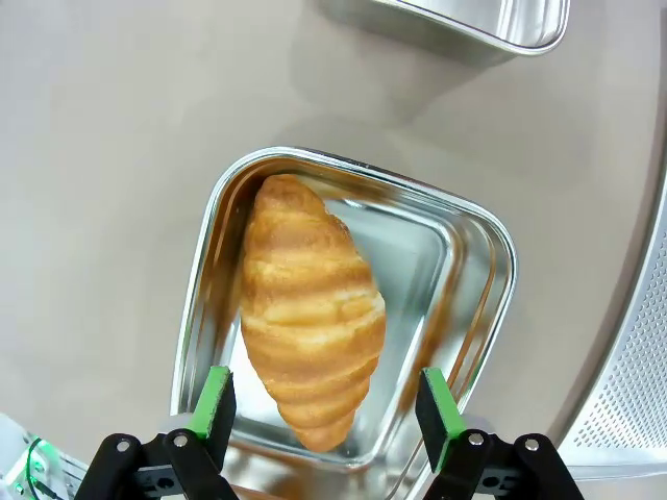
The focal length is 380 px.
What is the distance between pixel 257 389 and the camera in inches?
8.33

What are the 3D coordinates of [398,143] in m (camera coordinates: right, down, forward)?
(0.033, -0.059, 0.186)

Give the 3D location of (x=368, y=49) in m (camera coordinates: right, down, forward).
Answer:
(0.018, -0.108, 0.175)

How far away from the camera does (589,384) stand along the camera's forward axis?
220 mm

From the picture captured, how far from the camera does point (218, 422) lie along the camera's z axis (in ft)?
0.350

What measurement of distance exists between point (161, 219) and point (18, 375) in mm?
205

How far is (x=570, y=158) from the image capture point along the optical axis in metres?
0.186

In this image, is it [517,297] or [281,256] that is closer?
[281,256]

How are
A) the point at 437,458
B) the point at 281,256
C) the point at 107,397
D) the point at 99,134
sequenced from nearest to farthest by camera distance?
the point at 437,458 < the point at 281,256 < the point at 99,134 < the point at 107,397

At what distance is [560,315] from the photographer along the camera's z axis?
208 mm

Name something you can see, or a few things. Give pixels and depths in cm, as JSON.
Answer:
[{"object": "bread", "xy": [311, 345], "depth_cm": 16.1}, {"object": "steel airtight container", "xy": [422, 251], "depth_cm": 19.3}]

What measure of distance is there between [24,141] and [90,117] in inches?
2.45

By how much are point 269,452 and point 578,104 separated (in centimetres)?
28.5

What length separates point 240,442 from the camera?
213 mm

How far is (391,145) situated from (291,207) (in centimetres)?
6.4

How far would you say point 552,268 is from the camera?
20.1 centimetres

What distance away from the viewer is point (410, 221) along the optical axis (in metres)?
0.190
